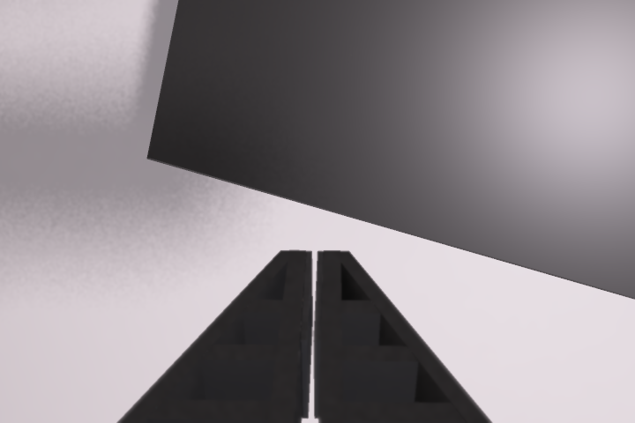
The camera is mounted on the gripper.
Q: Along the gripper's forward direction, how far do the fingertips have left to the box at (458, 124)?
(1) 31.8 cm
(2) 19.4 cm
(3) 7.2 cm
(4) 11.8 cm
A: (3)
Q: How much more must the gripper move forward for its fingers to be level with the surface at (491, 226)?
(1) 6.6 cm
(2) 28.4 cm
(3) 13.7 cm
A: (1)
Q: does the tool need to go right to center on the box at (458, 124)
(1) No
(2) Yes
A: (2)
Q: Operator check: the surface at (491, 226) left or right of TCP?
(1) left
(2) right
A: (2)
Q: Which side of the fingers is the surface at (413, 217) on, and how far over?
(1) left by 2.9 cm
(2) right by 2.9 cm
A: (2)
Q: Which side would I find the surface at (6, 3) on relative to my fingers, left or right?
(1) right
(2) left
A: (2)
